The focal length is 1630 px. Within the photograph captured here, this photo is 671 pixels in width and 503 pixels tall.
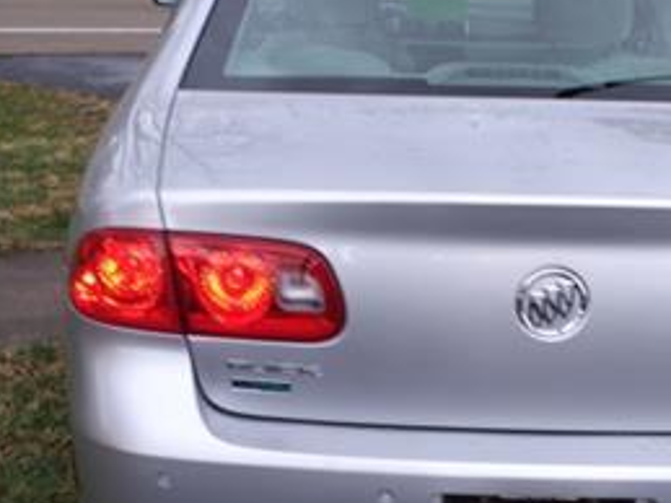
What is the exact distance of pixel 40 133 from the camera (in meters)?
10.1

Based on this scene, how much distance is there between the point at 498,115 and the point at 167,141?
669mm

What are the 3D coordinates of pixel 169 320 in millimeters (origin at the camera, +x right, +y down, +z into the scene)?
(-295, 123, 2910)

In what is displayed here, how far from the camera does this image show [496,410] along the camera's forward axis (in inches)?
111

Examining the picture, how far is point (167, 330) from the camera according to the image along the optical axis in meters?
2.91

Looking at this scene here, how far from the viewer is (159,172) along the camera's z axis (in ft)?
9.90

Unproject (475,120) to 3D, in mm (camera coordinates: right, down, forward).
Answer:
(279, -259, 3264)

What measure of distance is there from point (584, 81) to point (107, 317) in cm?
127

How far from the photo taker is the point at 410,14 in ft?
13.1

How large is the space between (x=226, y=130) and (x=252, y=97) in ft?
0.81

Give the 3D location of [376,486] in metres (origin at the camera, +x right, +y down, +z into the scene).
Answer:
(0.07, 0.40, 2.79)

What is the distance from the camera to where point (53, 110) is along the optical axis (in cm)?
1079

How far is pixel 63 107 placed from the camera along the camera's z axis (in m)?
10.9

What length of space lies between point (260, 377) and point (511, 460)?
467mm

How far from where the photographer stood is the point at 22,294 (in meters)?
6.16

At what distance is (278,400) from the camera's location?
288 centimetres

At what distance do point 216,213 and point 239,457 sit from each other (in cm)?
43

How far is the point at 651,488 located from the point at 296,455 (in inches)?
24.4

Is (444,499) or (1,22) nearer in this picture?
(444,499)

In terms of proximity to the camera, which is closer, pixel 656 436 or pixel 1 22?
pixel 656 436
